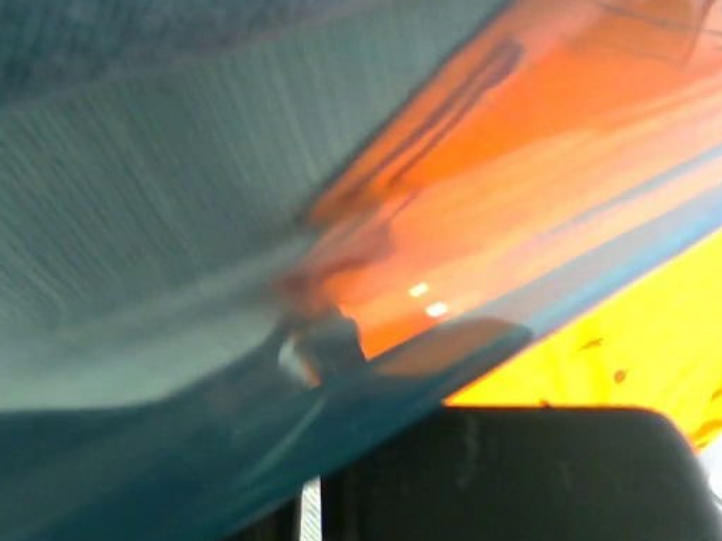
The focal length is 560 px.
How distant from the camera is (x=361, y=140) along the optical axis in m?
0.14

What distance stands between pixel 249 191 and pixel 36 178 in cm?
4.6

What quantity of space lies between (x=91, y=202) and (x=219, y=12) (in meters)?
0.05

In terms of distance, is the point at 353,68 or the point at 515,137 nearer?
the point at 353,68

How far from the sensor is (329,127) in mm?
137

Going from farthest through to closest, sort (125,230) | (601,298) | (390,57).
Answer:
1. (601,298)
2. (390,57)
3. (125,230)

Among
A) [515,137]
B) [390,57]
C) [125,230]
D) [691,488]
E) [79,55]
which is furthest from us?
[515,137]

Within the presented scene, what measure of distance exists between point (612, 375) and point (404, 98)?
0.28 meters

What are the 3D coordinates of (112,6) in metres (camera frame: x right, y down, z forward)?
(-0.045, -0.047, 0.095)

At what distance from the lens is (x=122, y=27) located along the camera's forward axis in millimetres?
98

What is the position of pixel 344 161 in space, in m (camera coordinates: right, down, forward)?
(-0.005, -0.029, 0.146)

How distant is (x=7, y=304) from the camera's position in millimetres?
109

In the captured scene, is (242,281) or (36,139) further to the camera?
(242,281)

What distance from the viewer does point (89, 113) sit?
0.10 m

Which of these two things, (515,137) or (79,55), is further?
(515,137)

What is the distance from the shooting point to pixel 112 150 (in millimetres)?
108

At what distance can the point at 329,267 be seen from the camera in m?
0.16

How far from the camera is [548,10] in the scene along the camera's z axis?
16.6cm

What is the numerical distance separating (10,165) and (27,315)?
0.03m

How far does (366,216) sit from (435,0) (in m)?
0.06

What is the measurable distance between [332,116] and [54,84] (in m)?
0.06

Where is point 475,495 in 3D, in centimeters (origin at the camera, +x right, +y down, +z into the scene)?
(0.6, 1.3, 3.2)

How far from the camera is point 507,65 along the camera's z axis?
0.17 metres
